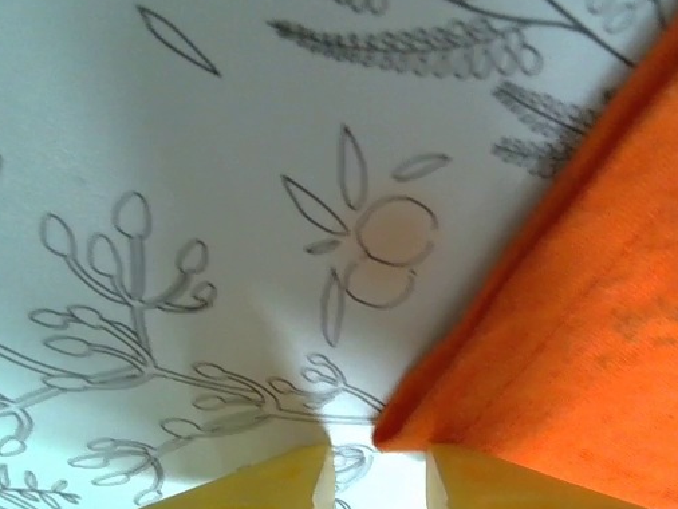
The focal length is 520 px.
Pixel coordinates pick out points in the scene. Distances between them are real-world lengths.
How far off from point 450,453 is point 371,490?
0.024 m

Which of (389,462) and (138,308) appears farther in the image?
(389,462)

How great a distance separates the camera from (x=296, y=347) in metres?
0.077

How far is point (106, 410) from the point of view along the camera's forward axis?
81mm

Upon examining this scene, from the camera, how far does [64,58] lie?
0.055m

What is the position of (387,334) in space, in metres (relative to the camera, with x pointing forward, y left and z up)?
(0.077, -0.007, -0.012)

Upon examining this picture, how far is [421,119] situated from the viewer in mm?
61

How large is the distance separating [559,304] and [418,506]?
55 millimetres

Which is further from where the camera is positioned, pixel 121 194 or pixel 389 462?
pixel 389 462

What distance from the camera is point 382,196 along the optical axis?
65 millimetres

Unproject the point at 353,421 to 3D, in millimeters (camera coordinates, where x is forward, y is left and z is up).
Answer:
(87, -2, -28)

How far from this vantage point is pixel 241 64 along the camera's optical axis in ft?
0.184

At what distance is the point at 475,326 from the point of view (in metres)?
0.076

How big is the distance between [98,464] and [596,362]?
82 mm

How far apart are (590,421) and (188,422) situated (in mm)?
67

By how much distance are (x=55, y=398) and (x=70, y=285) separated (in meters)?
0.021

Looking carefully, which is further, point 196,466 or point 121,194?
point 196,466

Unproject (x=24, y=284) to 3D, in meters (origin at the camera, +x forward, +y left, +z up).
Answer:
(0.068, 0.040, -0.004)

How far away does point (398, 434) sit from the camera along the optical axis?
0.288ft

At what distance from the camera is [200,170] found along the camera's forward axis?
62mm
